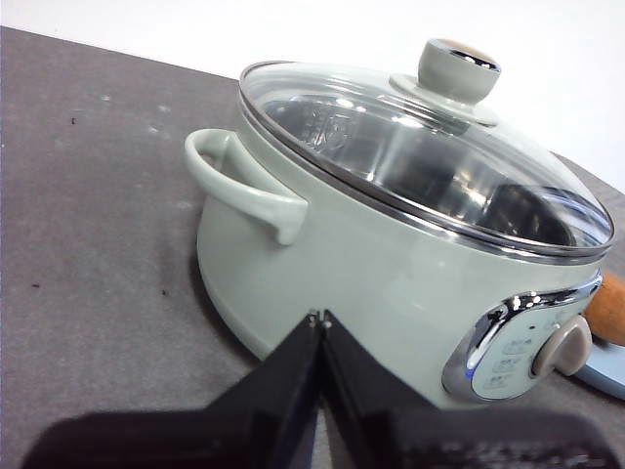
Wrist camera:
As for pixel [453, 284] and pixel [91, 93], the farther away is pixel [91, 93].
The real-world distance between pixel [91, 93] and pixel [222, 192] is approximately 16 in.
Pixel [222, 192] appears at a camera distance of 8 in.
